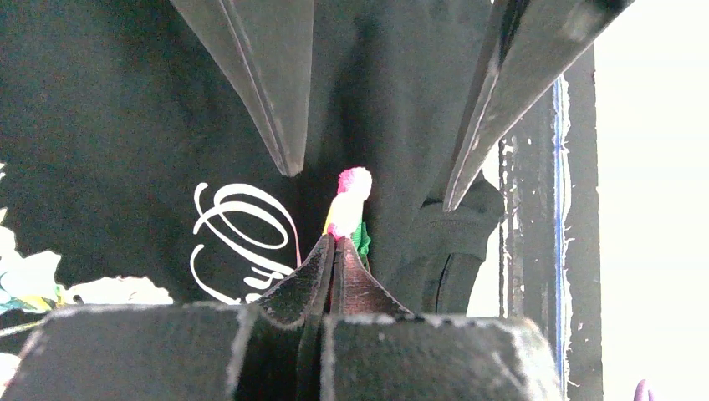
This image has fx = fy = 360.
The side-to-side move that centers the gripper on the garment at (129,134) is 100 millimeters to the left.
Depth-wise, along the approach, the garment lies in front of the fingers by 50 millimeters.
